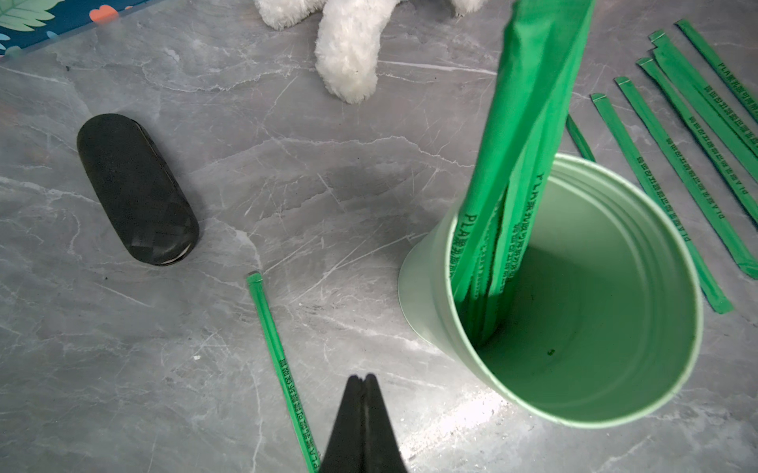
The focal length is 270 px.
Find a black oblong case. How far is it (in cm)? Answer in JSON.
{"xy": [146, 205], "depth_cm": 24.0}
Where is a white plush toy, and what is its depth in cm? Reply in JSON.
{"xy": [353, 20], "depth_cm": 24.4}
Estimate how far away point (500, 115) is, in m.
0.089
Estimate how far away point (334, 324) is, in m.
0.252
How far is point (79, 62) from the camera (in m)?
0.316
